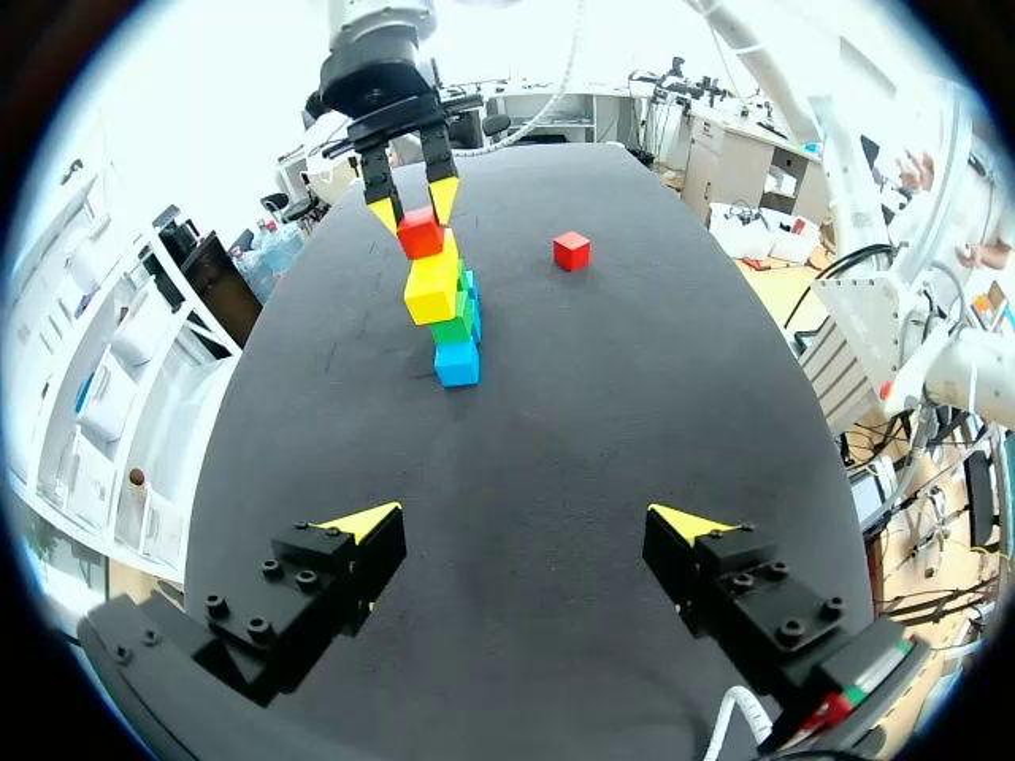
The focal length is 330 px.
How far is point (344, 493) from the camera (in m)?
0.234
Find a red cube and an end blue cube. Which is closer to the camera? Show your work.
Red cube: pixel (421, 233), depth ~ 22.8 cm
End blue cube: pixel (455, 360), depth ~ 26.1 cm
Comparison: 22.8 < 26.1
Closer to the camera: red cube
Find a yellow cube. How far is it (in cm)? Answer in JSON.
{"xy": [432, 286], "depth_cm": 22.5}
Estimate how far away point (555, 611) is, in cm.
18.1
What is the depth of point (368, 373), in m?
0.301
